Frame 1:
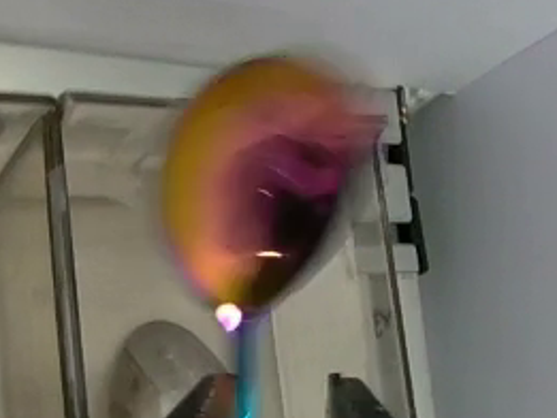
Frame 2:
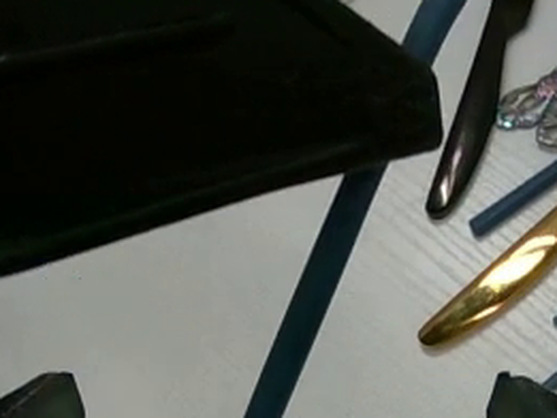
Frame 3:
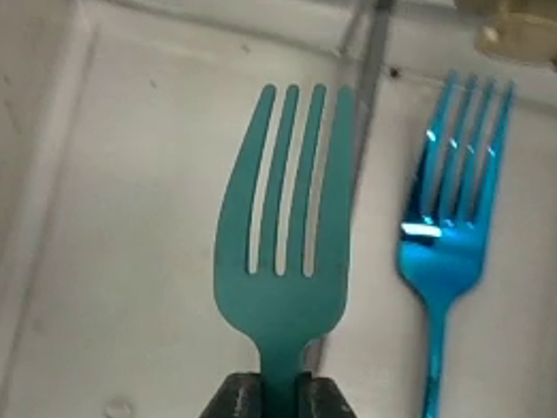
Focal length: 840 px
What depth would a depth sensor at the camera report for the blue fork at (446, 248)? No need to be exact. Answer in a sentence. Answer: The blue fork at (446, 248) sits 22 centimetres from the camera.
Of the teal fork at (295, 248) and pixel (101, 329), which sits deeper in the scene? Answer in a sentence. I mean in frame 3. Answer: In terms of distance to the camera, between the teal fork at (295, 248) and pixel (101, 329) the larger belongs to pixel (101, 329).
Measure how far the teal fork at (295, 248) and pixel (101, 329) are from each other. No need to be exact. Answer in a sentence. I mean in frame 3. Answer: In the real scene, the teal fork at (295, 248) and pixel (101, 329) are separated by 9 centimetres, point to point.
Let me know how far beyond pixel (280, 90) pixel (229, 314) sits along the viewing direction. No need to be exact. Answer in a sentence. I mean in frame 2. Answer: How much farther pixel (229, 314) is than pixel (280, 90) from the camera: 26 centimetres.
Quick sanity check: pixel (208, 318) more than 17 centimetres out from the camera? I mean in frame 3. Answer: Yes
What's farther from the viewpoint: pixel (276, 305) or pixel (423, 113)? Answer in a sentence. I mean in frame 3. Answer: Of pixel (276, 305) and pixel (423, 113), the one with the larger depth is pixel (423, 113).
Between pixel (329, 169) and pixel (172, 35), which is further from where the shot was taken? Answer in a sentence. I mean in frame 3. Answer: Seen from the camera, of pixel (172, 35) and pixel (329, 169) the further one is pixel (172, 35).
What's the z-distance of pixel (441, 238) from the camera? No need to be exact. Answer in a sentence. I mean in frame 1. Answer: Relative to the camera, pixel (441, 238) sits at a depth of 31 centimetres.
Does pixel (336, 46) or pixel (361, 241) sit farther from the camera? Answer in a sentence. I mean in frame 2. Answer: Of pixel (336, 46) and pixel (361, 241), the one farther from the camera is pixel (361, 241).
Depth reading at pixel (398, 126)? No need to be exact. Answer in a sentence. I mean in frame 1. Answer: From where the picture was taken, pixel (398, 126) is about 31 centimetres away.
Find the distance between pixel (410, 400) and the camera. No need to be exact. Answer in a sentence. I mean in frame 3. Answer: The estimated depth of pixel (410, 400) from the camera is 22 centimetres.
